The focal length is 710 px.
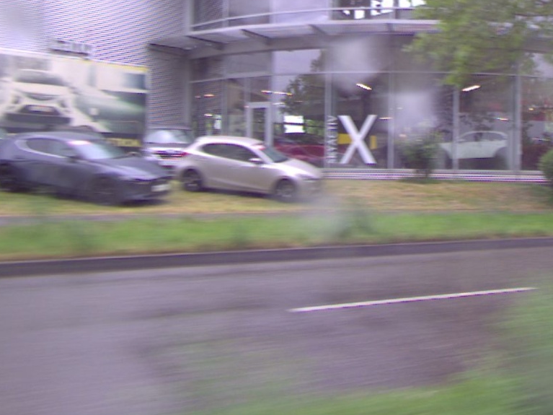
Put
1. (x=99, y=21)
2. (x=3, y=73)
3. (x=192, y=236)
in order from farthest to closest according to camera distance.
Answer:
(x=99, y=21) > (x=3, y=73) > (x=192, y=236)

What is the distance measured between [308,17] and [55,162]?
33.9ft

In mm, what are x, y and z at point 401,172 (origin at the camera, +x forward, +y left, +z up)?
(22758, -4077, 1077)

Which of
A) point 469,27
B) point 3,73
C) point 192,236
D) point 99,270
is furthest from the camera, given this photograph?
point 3,73

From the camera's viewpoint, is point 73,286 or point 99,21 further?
point 99,21

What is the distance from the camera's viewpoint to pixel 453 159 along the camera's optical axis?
24.7 metres

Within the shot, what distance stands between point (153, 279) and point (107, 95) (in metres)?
19.4

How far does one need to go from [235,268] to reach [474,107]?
4324 cm

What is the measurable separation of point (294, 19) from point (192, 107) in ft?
24.2

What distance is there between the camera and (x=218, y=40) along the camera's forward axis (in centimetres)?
2790

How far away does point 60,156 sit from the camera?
17.5 meters

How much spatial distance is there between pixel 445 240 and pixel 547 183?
11.5 m

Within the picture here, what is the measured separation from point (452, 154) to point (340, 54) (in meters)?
5.85

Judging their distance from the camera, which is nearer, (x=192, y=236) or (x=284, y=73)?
(x=192, y=236)

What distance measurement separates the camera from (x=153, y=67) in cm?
2918

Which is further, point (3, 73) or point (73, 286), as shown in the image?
point (3, 73)

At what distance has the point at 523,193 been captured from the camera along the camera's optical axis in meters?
20.6

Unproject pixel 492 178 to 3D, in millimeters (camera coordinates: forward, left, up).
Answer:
(22401, -7032, 877)

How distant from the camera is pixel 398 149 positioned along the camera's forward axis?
73.6 ft

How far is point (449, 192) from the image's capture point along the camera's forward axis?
20.4 metres

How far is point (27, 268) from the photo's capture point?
30.2ft

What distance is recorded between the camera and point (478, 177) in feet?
73.7

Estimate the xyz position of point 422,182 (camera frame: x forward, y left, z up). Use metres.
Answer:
(21.27, -4.47, 0.73)
